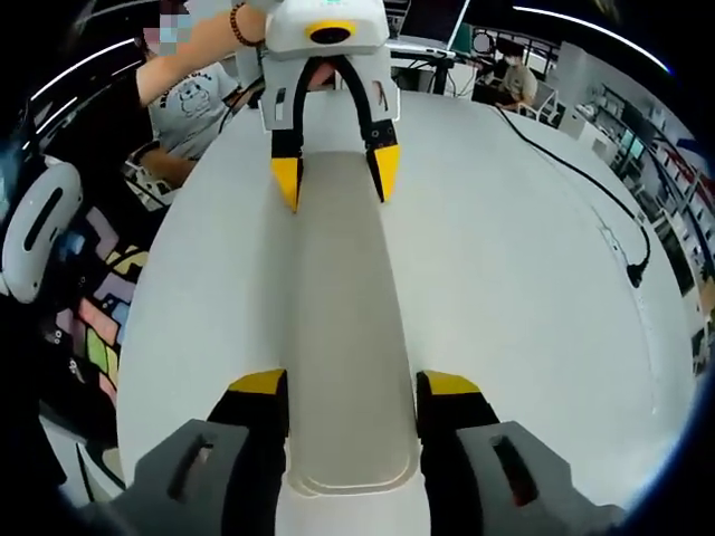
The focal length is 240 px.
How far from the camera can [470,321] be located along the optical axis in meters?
0.14

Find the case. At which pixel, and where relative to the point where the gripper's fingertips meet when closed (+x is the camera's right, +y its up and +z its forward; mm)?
(341, 313), offset (-17, 33, -16)

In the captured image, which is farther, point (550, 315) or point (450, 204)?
point (450, 204)

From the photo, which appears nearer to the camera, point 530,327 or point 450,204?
point 530,327

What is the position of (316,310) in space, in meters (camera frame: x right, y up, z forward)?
(-0.018, -0.021, 0.112)

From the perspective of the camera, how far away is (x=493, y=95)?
1.45 metres

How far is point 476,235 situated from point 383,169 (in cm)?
9.4

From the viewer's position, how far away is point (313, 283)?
0.397ft

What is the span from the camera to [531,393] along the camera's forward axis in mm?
105

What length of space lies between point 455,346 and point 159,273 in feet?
0.79

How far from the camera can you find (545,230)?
185mm

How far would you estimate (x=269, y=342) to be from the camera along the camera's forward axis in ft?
0.43

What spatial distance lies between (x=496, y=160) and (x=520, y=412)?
297mm

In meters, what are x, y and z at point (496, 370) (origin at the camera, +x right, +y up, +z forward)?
(0.089, -0.064, 0.118)

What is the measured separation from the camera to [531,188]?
0.739 ft

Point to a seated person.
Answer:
(190,89)

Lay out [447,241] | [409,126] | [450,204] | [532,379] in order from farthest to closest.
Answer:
[409,126], [450,204], [447,241], [532,379]

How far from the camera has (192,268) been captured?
0.524ft

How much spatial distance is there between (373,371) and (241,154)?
294 mm
